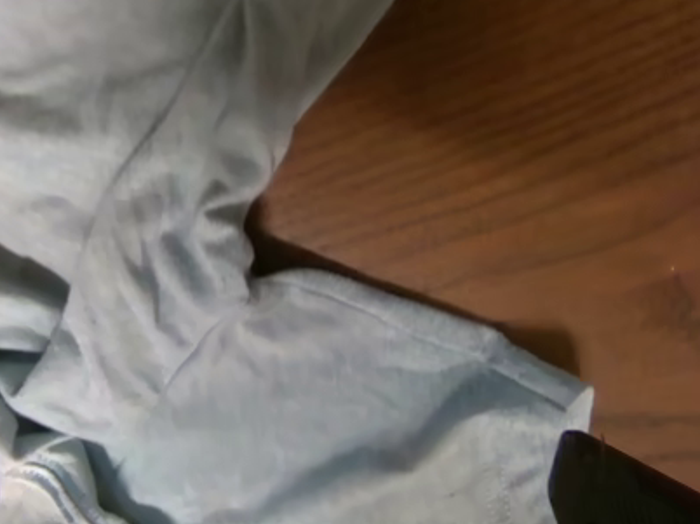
the sleeve at (378, 418) sideways correction:
4 cm to the right
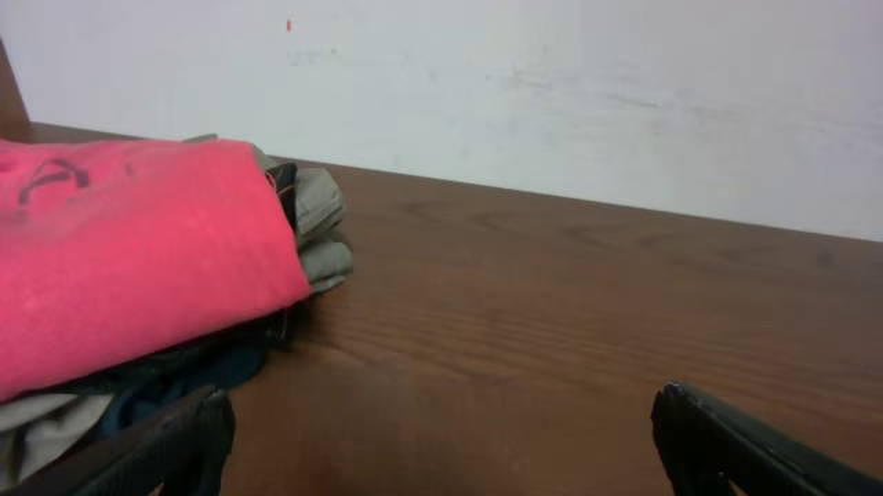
the red shirt at (124, 262) sideways correction:
15 cm to the left
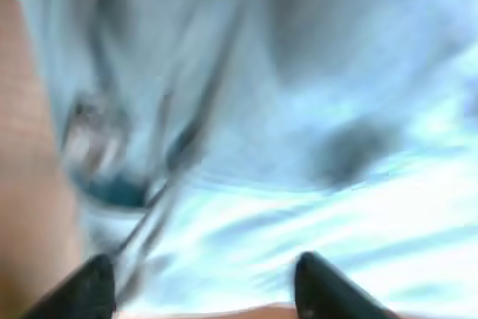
the blurred shirt hem at (319, 102) sideways correction:
5 cm to the right
